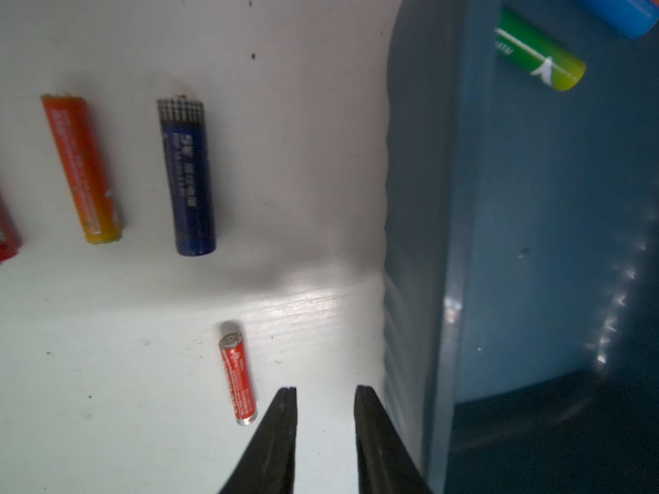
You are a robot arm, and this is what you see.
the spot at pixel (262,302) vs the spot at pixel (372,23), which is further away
The spot at pixel (262,302) is the more distant one.

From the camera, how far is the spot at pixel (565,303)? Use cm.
Somewhere near 14.8 cm.

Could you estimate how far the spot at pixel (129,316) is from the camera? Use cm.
That's 11.2 cm.

